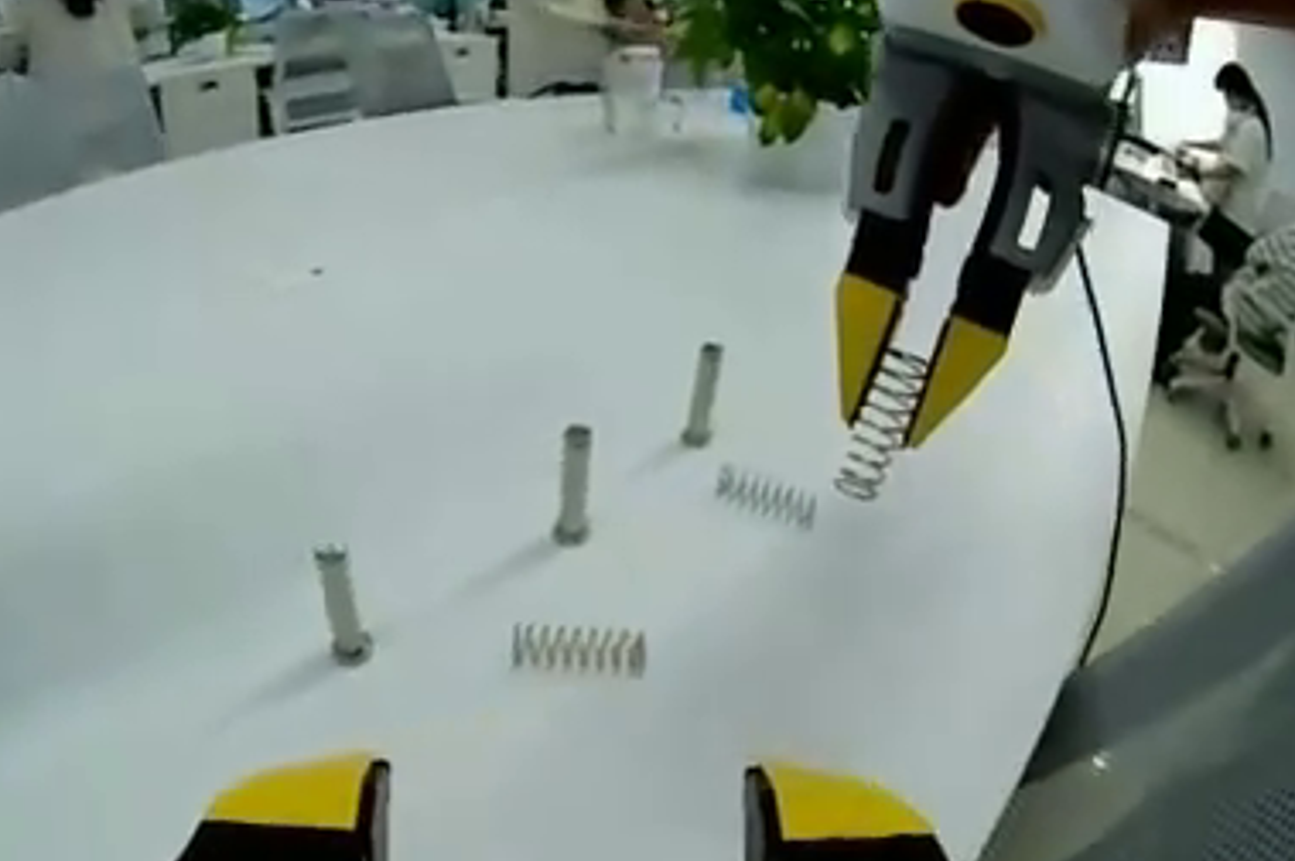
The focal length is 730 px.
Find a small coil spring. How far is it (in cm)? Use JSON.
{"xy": [541, 644], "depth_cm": 28.1}
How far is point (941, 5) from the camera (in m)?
0.153
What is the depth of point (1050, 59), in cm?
15.1
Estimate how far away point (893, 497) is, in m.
0.372
